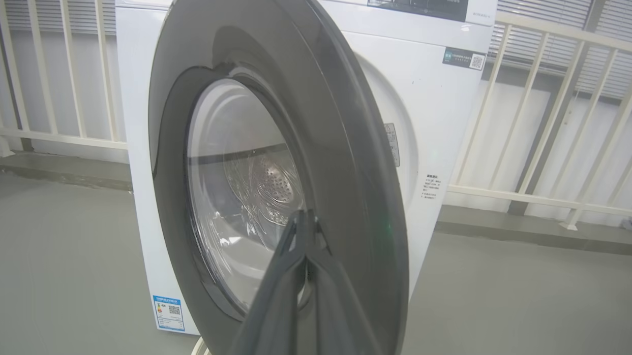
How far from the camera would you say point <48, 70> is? 107.7cm.
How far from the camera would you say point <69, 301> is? 64.4cm.
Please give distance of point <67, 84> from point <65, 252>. 81.1cm.
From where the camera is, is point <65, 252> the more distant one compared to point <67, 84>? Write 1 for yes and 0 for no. 0
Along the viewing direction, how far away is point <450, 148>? 43.3cm.
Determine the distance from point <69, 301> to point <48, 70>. 109.9cm.
